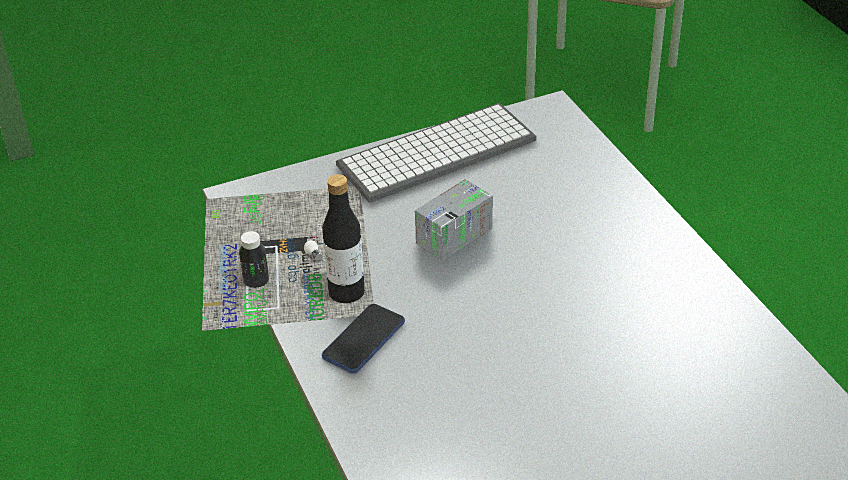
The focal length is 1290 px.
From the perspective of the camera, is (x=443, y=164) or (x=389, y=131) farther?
(x=389, y=131)

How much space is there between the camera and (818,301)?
338.1 centimetres

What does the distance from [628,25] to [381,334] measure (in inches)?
105.67

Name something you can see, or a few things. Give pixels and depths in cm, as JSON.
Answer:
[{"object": "bottle", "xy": [342, 245], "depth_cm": 202.6}, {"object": "box", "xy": [454, 219], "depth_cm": 214.8}]

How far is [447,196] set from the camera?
2.195 meters

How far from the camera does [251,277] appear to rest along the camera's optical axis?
6.975 ft

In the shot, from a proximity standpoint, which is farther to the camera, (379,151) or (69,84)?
(69,84)

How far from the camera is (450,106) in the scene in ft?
13.463

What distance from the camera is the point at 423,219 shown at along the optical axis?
85.15 inches

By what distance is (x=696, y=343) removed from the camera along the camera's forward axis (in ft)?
6.621

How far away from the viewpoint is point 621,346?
2.017 m

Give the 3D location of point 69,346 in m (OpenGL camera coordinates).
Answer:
(-0.913, -0.274, -3.322)

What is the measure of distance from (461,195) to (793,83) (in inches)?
90.55

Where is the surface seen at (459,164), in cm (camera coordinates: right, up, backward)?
(6.5, 13.8, -236.5)

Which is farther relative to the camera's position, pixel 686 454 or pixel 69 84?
pixel 69 84

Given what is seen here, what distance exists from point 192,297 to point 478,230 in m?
1.439

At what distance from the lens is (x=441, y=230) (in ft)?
7.014

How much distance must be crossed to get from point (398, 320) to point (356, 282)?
9.4 cm
